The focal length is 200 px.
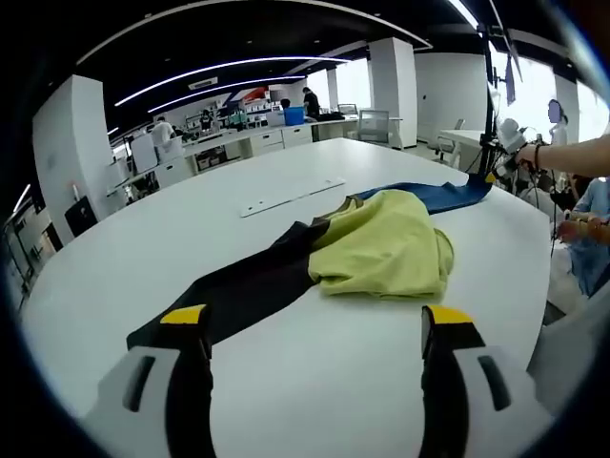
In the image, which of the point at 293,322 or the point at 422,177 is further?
the point at 422,177

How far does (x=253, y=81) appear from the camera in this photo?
5267mm

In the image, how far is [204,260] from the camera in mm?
329

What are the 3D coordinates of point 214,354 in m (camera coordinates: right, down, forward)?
(-0.118, 0.154, 0.181)

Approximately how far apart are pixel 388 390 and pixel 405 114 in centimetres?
469.2

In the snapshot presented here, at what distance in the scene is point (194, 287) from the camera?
10.33 inches

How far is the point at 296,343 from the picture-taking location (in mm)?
197

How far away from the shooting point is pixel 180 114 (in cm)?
473.8

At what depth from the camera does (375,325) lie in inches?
8.07

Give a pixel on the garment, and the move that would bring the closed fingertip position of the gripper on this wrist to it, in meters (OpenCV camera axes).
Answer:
[381, 243], offset (0.114, -0.019, 0.195)

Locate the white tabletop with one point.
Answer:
(315, 401)

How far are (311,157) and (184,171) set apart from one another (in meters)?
1.731

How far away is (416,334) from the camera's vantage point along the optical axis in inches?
7.24

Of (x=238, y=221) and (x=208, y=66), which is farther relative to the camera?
(x=208, y=66)

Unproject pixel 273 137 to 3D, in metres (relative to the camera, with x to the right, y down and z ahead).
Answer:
(-0.483, -1.024, 2.187)

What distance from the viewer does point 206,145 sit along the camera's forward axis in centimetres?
212.5

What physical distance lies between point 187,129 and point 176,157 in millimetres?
4206

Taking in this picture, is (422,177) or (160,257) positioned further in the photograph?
(422,177)

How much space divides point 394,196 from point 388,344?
0.327 metres
